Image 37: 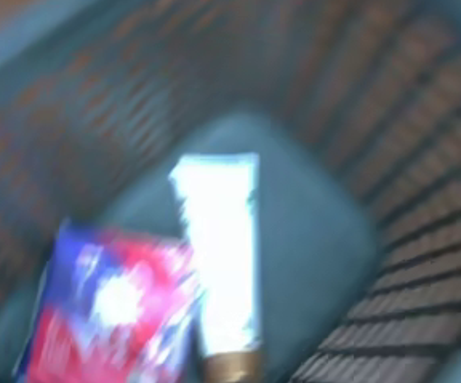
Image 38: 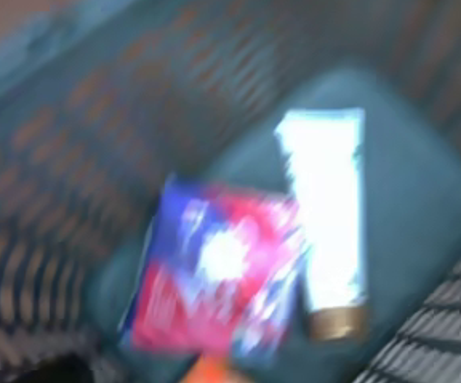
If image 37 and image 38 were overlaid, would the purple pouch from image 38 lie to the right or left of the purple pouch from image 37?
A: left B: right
B
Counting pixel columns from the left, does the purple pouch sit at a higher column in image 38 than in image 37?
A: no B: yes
B
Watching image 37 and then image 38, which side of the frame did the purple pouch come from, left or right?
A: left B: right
A
